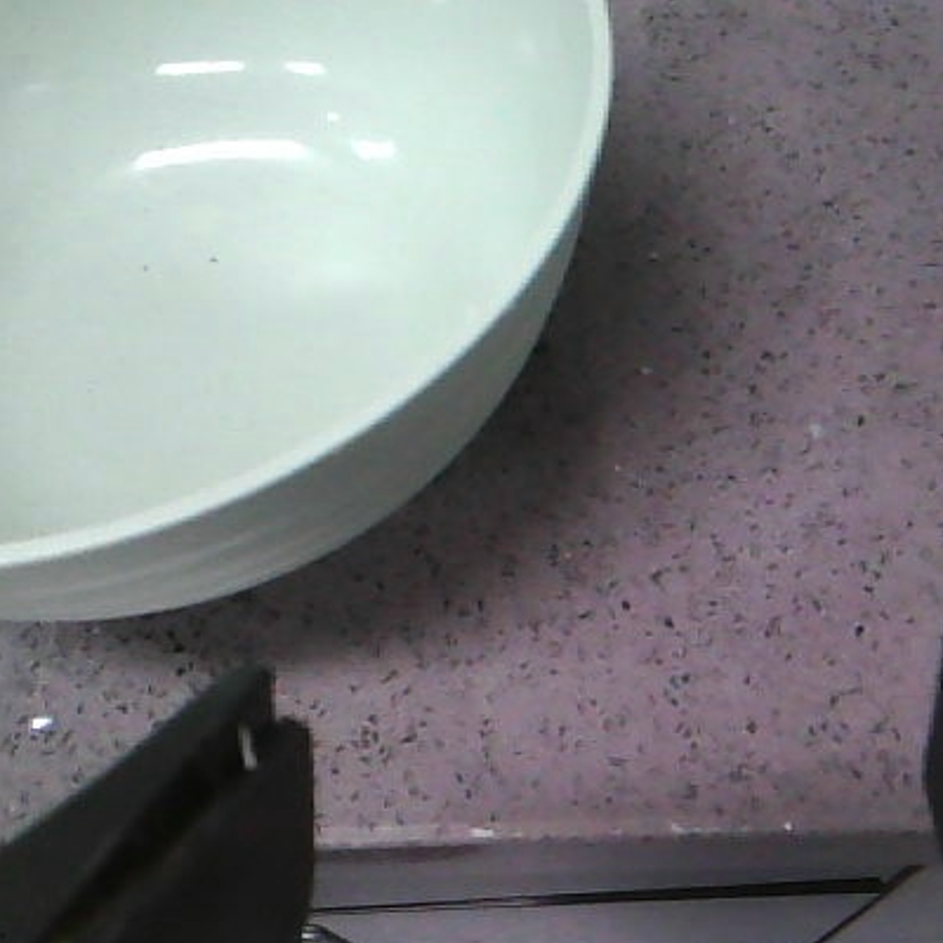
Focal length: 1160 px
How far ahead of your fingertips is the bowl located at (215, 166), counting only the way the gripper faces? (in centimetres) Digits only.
21
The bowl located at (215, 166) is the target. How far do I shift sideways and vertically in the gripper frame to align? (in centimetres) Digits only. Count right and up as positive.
(-10, 3)
